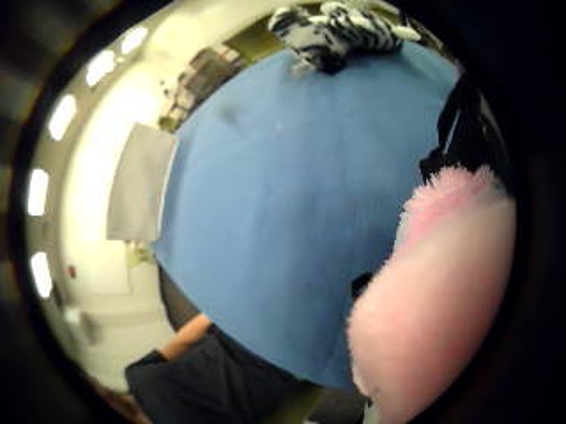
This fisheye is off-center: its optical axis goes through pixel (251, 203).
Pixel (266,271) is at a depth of 104 mm.
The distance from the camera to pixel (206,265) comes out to 161 mm.
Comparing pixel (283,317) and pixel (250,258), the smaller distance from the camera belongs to pixel (283,317).
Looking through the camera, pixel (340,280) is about 67 mm away.
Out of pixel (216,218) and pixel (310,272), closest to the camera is pixel (310,272).
